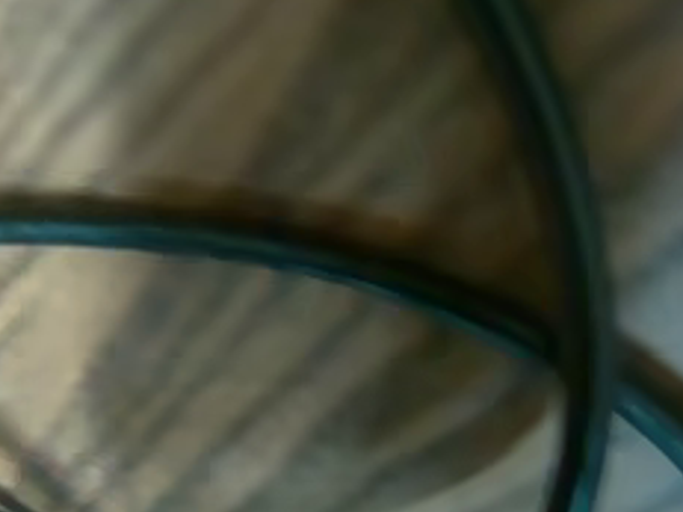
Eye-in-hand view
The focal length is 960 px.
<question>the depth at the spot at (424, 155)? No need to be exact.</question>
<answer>The camera sees the spot at (424, 155) at a depth of 0.09 meters.</answer>
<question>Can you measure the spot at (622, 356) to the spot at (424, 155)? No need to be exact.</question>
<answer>From the spot at (622, 356) to the spot at (424, 155) it is 0.03 meters.</answer>
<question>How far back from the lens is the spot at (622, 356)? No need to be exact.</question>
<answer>In camera coordinates, the spot at (622, 356) has a depth of 0.10 meters.</answer>
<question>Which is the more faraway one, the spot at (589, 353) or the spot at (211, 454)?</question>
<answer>For the spot at (589, 353) versus the spot at (211, 454), the deeper object is the spot at (211, 454).</answer>
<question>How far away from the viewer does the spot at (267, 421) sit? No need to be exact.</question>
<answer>The camera's distance to the spot at (267, 421) comes out to 0.11 meters.</answer>
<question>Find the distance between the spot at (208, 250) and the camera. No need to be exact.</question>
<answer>The range from the camera to the spot at (208, 250) is 0.10 meters.</answer>
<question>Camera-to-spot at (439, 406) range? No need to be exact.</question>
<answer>The scene depth at the spot at (439, 406) is 0.11 meters.</answer>
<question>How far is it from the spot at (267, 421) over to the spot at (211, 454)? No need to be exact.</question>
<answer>The estimated distance from the spot at (211, 454) to the spot at (267, 421) is 0.01 meters.</answer>
